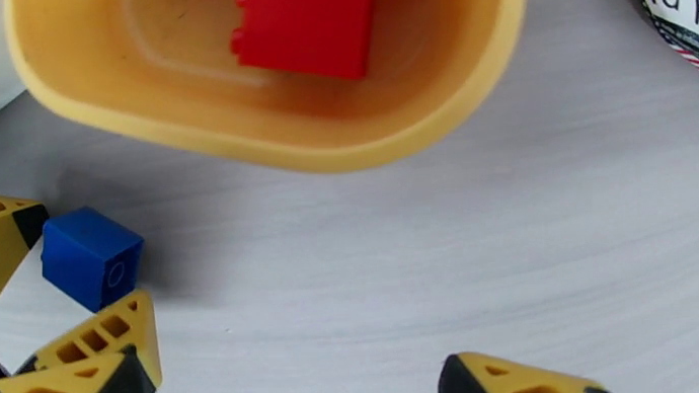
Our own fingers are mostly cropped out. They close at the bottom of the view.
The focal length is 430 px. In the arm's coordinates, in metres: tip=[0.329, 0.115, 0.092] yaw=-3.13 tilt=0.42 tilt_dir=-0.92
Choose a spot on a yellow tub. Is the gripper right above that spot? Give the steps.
Yellow tub: at (119, 36)
Going straight down, the gripper lands at: (356, 265)
Gap right in the image ≈ -0.094 m
Gap up in the image ≈ 0.094 m
Image right, in the arm's axes = (cos(yaw), sin(yaw)) = (cos(-3.13), sin(-3.13)) = (-1.000, -0.012)
Image up, in the arm's axes = (-sin(yaw), cos(yaw)) = (0.012, -1.000)
Move = gap right × image right + gap up × image up = -0.094 × (-1.000, -0.012) + 0.094 × (0.012, -1.000) = (0.095, -0.093) m
Goal = tip + move = (0.329, 0.115) + (0.095, -0.093) = (0.424, 0.022) m
Length of the move = √(0.095² + (-0.093)²) = 0.133 m
Lined up (within 0.02 m)? 0.133 ≥ 0.02, so no
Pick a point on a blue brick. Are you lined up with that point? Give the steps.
Blue brick: at (91, 254)
Going straight down, the gripper lands at: (356, 265)
Gap right in the image ≈ -0.105 m
Gap up in the image ≈ 0.004 m
Image right, in the arm's axes = (cos(yaw), sin(yaw)) = (cos(-3.13), sin(-3.13)) = (-1.000, -0.012)
Image up, in the arm's axes = (-sin(yaw), cos(yaw)) = (0.012, -1.000)
Move = gap right × image right + gap up × image up = -0.105 × (-1.000, -0.012) + 0.004 × (0.012, -1.000) = (0.105, -0.003) m
Goal = tip + move = (0.329, 0.115) + (0.105, -0.003) = (0.434, 0.112) m
Length of the move = √(0.105² + (-0.003)²) = 0.105 m
Lined up (within 0.02 m)? 0.105 ≥ 0.02, so no
